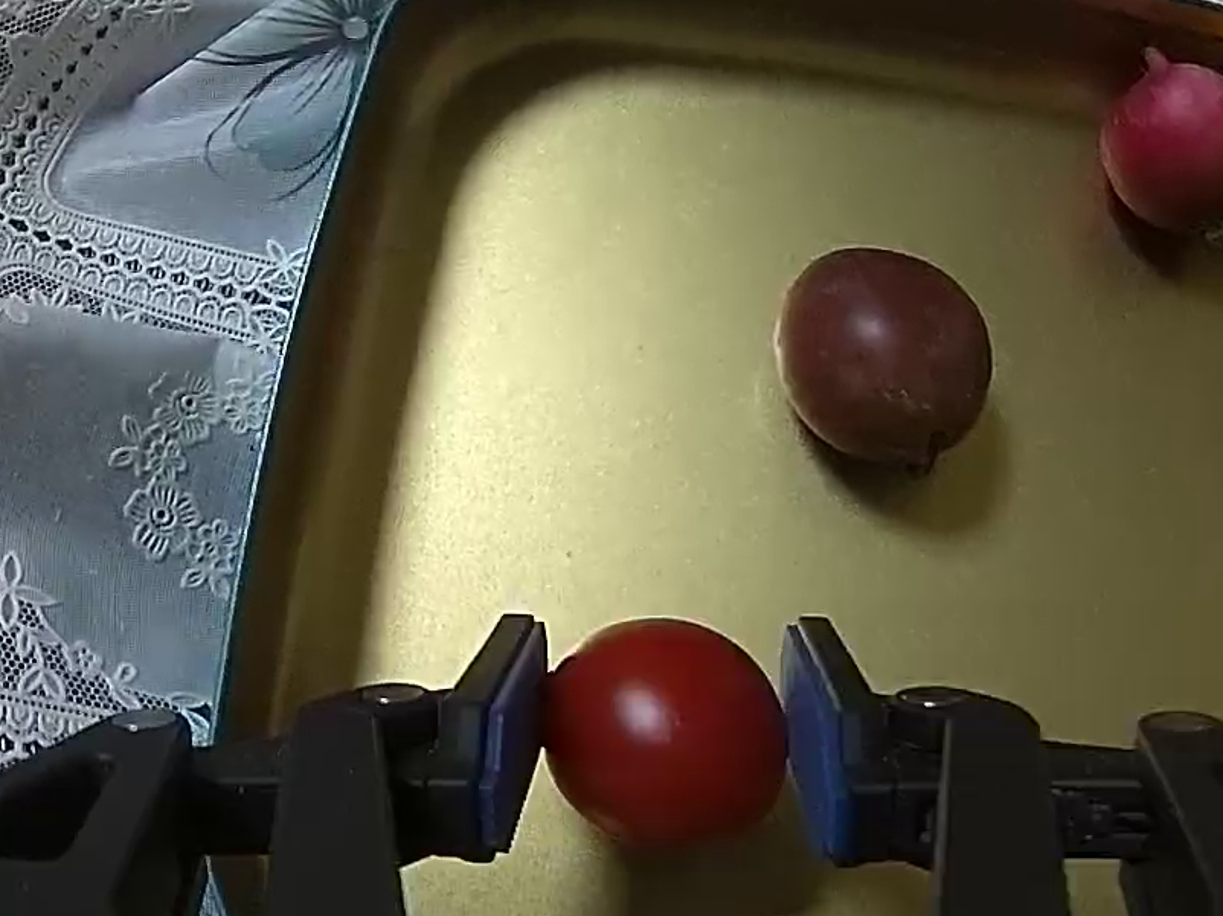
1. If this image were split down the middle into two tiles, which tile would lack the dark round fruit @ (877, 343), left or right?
left
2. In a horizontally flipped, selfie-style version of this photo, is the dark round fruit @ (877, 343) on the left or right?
left
